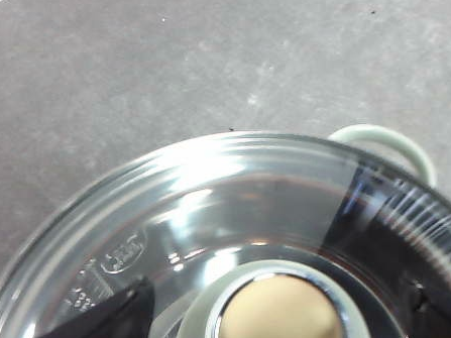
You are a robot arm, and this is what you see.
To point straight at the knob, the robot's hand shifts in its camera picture down.
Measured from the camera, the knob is 13.9 cm away.
